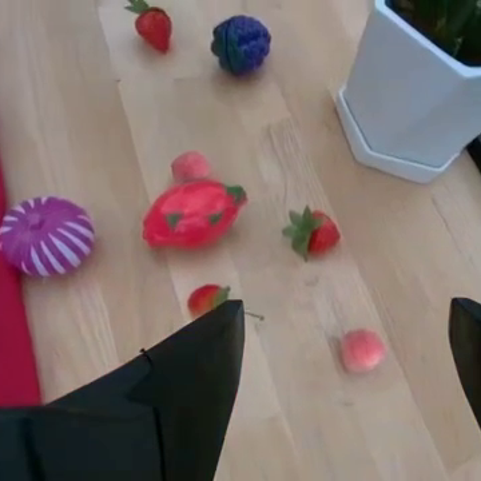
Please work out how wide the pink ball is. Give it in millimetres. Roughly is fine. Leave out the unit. 30
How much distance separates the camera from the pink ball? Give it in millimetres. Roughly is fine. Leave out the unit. 303
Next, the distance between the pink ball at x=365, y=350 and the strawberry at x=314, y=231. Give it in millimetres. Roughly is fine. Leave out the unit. 94
